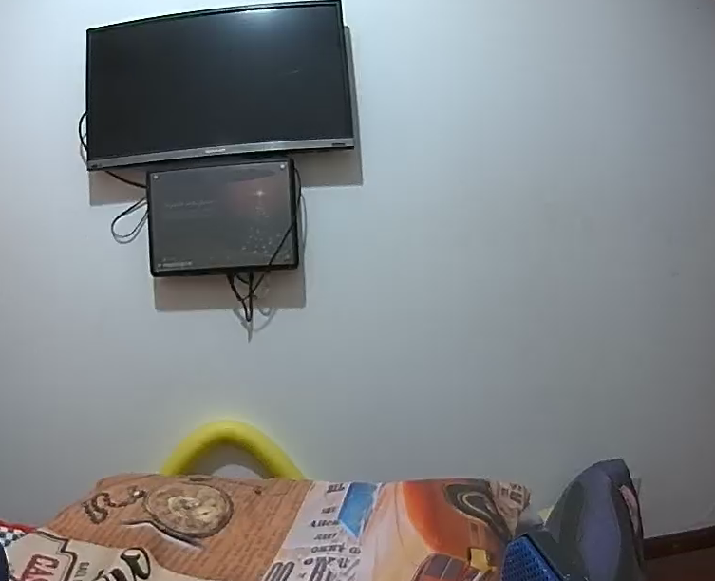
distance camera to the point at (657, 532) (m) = 1.69
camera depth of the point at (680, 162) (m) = 1.66
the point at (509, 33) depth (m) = 1.62
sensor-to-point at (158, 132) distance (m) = 1.47
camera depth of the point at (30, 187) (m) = 1.52
